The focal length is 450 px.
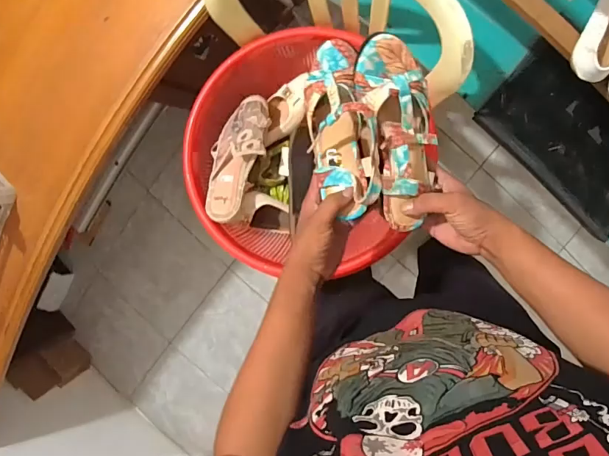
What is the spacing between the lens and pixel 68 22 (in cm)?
70.2

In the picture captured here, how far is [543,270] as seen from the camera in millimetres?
431

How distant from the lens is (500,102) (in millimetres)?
917

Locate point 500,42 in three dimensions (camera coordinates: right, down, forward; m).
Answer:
(0.345, -0.334, 0.707)

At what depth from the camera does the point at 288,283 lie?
0.515 meters

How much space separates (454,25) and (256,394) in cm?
51.6

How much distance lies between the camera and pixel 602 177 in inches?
35.67

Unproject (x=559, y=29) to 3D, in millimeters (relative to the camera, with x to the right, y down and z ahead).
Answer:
(354, -283, 520)

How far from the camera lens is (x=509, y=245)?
0.463 meters

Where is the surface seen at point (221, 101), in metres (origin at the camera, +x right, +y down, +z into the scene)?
(-0.160, -0.237, 0.824)

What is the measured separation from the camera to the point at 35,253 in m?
0.804

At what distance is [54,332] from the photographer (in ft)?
5.443

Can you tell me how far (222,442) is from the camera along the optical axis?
0.432 meters
